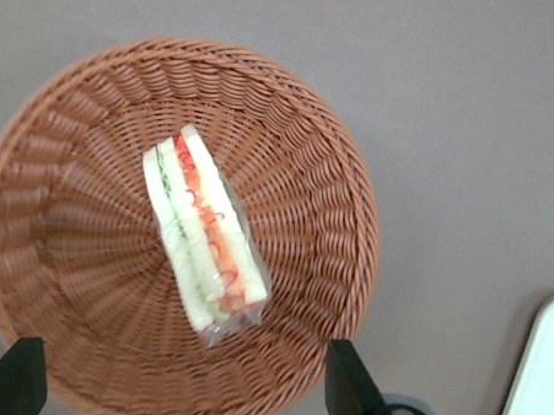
Robot, how far forward along the approach axis is the basket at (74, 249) from your fingertips?
Answer: About 221 mm
Robot, how far forward along the approach axis is the sandwich from your fingertips?
Answer: About 131 mm
How far do I need to slide sideways to line up with the basket?
Answer: Left 108 mm
In the eye-in-hand camera, how far vertically is the sandwich from the gripper's approach line?
Answer: Up 4 mm
